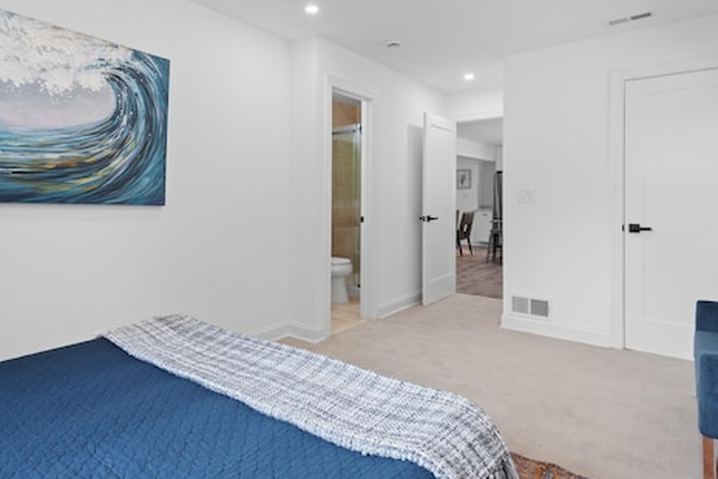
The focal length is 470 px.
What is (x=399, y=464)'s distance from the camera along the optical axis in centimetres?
107

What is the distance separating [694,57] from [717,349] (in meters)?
2.26

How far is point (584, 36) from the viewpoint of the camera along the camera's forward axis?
3.78 meters

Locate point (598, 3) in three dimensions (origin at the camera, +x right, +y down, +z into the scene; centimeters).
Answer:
(158, -157, 317)

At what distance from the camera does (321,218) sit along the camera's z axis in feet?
12.1

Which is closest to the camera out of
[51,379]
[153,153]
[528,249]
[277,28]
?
[51,379]

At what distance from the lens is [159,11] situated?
273 cm

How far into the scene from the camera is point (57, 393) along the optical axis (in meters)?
1.37

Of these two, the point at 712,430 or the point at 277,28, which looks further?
the point at 277,28

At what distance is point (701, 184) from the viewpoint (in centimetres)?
355

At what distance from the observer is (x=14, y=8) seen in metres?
2.07

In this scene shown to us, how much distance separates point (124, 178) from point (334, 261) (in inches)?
101

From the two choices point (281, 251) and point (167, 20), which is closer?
point (167, 20)

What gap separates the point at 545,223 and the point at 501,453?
3110 mm

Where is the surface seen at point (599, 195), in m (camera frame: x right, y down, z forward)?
(1.88, -0.36, 3.88)

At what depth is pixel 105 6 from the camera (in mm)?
2442

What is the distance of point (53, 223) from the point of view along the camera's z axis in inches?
90.8

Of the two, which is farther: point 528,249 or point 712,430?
point 528,249

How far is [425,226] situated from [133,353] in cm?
366

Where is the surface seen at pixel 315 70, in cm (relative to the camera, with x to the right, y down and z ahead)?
(-35, -134, 360)

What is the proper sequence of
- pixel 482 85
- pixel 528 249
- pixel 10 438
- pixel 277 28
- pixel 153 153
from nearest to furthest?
1. pixel 10 438
2. pixel 153 153
3. pixel 277 28
4. pixel 528 249
5. pixel 482 85

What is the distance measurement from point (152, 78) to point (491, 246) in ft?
25.3

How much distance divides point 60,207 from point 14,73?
0.69m
